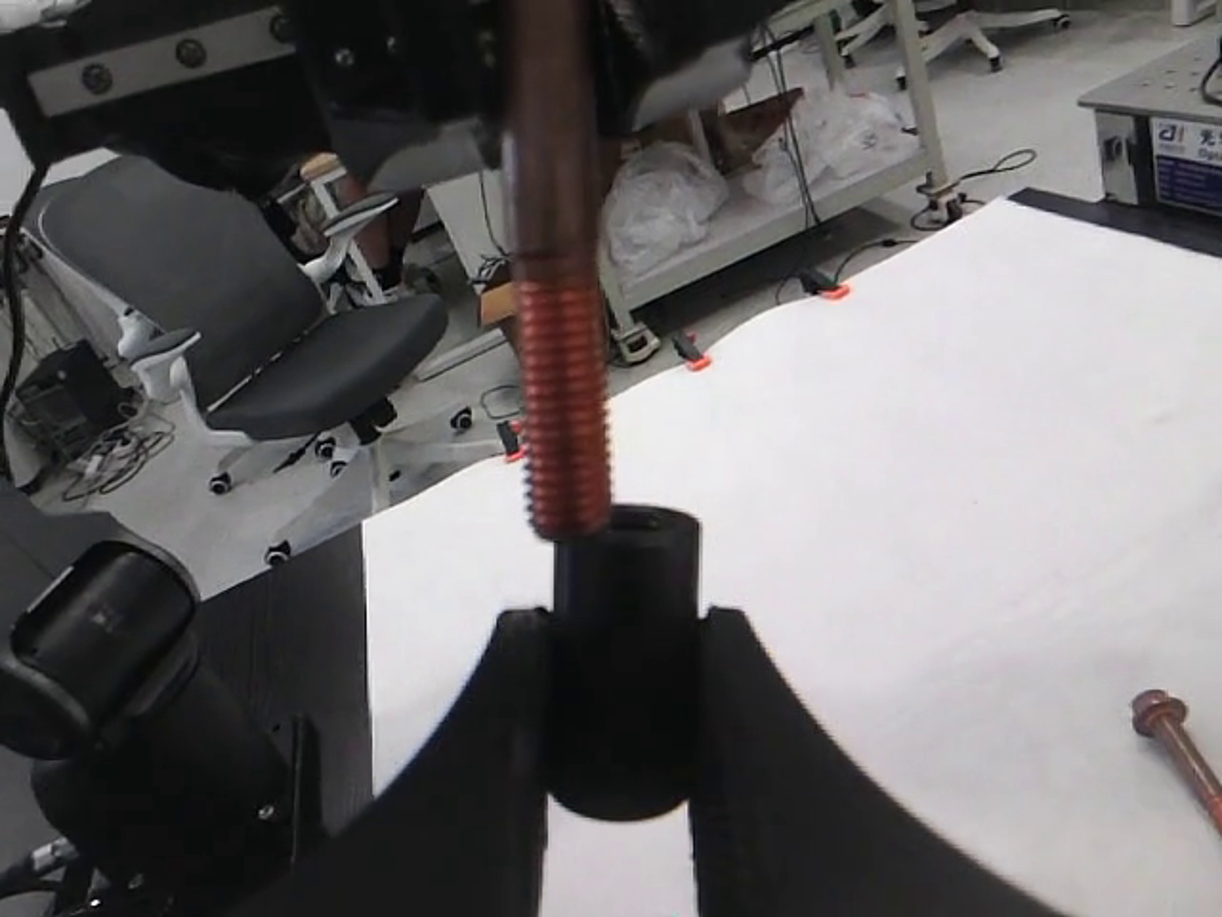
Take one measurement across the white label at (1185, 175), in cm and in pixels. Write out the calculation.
Actual size ≈ 6.7 cm
Edges: (1185, 121), (1185, 207)
Size in the image = 207 - 121 = 86 px
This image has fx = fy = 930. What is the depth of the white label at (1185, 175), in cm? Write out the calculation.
Depth = focal length × actual size / size in the image = 930 × 6.7 / 86 = 72.5 cm
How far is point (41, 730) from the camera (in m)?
0.414
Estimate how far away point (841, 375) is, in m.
0.654
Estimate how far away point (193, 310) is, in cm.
210.6
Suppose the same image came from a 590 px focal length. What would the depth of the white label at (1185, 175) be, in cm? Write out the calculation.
Depth = focal length × actual size / size in the image = 590 × 6.7 / 86 = 46.0 cm
